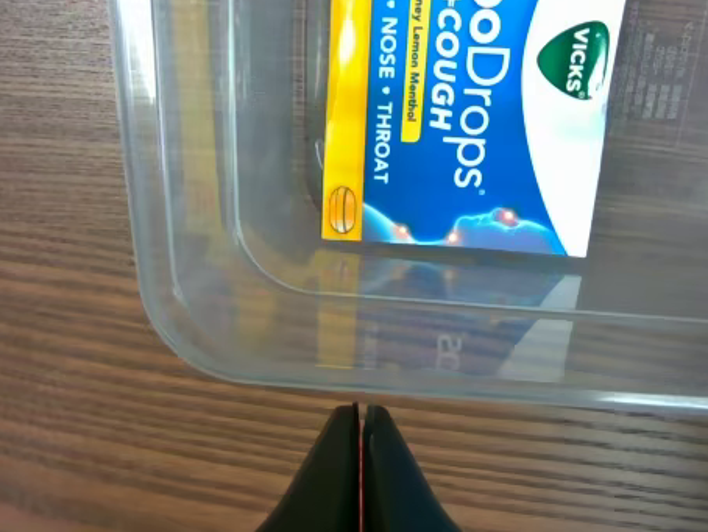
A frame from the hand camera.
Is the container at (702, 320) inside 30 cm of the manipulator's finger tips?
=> Yep
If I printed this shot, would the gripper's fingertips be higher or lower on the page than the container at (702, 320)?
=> Lower
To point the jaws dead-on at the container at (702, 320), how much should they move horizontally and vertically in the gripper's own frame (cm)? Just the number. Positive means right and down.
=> (12.6, 3.3)
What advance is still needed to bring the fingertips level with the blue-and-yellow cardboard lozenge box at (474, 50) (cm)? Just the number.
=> 7.7
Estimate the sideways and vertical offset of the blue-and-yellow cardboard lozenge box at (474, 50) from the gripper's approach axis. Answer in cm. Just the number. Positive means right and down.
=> (3.0, -6.1)
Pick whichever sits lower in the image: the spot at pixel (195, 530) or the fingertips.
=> The spot at pixel (195, 530)
